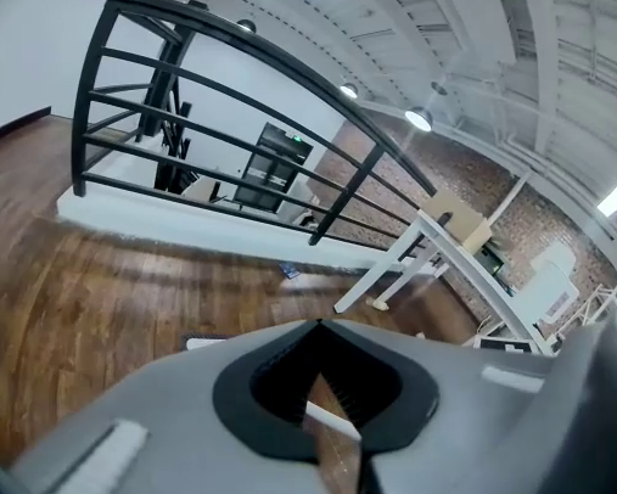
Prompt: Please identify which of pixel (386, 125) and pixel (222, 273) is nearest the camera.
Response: pixel (222, 273)

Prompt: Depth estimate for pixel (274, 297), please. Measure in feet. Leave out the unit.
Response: 3.2

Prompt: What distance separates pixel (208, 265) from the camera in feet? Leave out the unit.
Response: 2.9

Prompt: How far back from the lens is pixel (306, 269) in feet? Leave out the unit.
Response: 4.2

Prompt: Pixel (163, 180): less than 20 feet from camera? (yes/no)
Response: Yes.

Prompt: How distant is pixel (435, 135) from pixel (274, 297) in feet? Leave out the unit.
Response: 15.5

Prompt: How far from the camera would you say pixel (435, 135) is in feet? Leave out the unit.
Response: 10.6

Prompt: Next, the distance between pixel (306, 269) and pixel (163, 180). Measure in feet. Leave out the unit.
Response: 10.6

